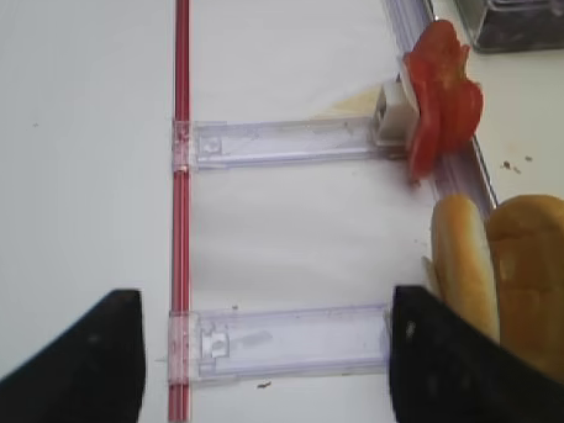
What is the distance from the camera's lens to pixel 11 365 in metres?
0.324

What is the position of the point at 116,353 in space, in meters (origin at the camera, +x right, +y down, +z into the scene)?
(-0.027, 0.023, 0.099)

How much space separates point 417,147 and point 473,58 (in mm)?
132

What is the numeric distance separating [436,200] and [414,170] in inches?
1.25

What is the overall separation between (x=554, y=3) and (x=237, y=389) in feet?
1.052

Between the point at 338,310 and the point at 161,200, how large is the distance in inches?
5.08

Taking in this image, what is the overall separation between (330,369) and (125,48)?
275 millimetres

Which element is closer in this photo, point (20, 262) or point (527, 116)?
point (20, 262)

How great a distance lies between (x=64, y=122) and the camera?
0.407m

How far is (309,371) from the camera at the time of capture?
32.5cm

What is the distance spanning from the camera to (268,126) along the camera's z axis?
1.335 feet

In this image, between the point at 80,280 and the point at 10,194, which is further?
the point at 10,194

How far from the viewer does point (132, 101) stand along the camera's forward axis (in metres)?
0.417

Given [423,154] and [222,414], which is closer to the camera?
[222,414]

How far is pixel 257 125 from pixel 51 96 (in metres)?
0.147

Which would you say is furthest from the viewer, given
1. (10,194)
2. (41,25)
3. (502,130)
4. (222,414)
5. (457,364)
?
(41,25)

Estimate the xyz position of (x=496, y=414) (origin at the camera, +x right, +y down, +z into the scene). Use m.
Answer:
(0.026, 0.024, 0.074)

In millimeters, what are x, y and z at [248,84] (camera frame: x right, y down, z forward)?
(-24, -90, 426)

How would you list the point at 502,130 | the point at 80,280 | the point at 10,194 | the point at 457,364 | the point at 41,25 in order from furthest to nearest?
the point at 41,25 > the point at 502,130 > the point at 10,194 > the point at 80,280 > the point at 457,364

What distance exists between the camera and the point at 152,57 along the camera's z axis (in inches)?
17.28

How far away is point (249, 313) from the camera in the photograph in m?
0.340

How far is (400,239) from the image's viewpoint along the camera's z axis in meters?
0.366

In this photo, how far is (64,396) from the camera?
78 millimetres
